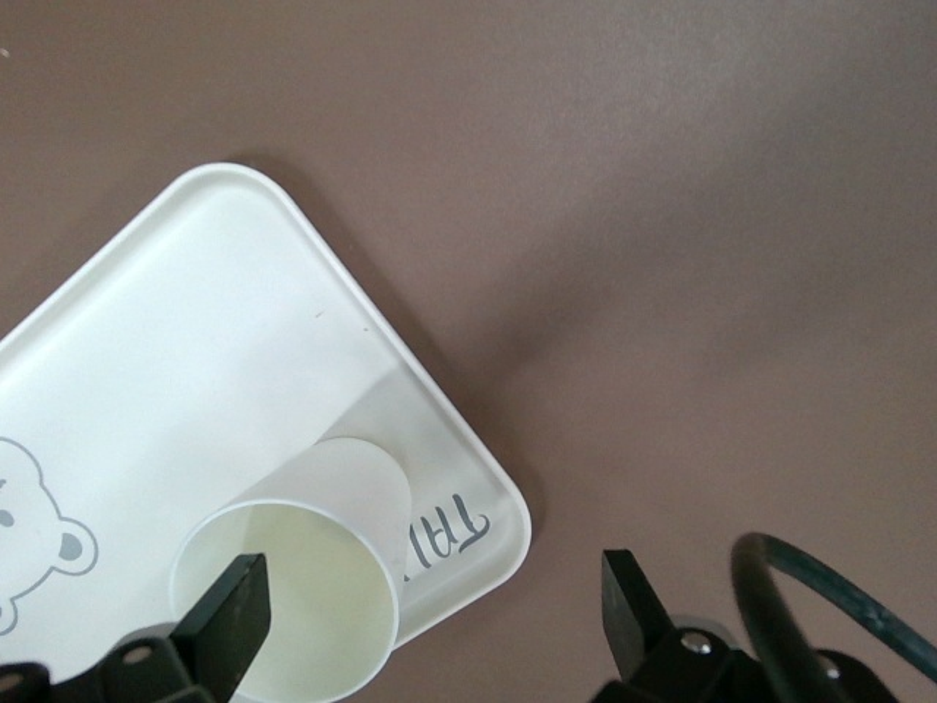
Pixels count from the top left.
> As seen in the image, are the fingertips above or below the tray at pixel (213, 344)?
below
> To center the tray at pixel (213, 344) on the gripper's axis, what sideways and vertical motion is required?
10.4 centimetres left / 5.3 centimetres up
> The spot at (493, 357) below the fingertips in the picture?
no
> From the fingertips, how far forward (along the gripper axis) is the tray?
9.5 centimetres
